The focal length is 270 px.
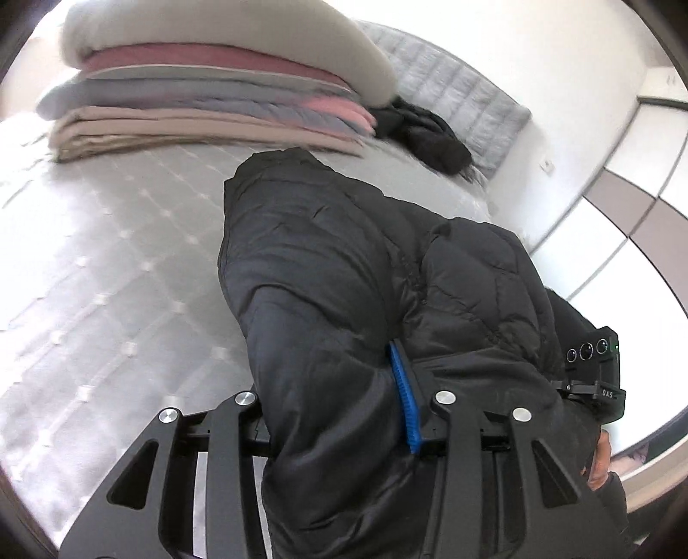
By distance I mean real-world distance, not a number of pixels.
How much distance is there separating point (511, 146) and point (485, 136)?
200 mm

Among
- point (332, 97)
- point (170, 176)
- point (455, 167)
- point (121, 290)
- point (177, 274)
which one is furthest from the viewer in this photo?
point (455, 167)

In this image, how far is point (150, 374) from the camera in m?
0.175

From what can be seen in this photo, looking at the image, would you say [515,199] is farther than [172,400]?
Yes

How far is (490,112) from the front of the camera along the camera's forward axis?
1151 millimetres

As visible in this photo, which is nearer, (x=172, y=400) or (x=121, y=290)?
(x=172, y=400)

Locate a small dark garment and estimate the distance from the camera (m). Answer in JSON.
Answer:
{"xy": [424, 133], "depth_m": 0.893}

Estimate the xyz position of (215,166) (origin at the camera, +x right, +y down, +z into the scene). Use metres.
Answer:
(-0.227, -0.204, 0.406)

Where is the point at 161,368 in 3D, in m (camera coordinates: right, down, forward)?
(-0.158, 0.077, 0.183)

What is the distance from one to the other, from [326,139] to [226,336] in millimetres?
541

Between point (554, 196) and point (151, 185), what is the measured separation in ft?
6.835

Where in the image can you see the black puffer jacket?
(327, 275)

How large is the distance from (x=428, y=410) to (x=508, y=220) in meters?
1.908

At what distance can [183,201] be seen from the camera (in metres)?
0.322

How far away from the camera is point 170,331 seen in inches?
8.23

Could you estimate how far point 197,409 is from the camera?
0.178 meters

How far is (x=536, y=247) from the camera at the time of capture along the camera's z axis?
1565 millimetres

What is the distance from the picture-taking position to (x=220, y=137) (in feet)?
1.444

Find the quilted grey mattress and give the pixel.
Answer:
(108,267)

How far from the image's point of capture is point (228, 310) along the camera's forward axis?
0.253 meters
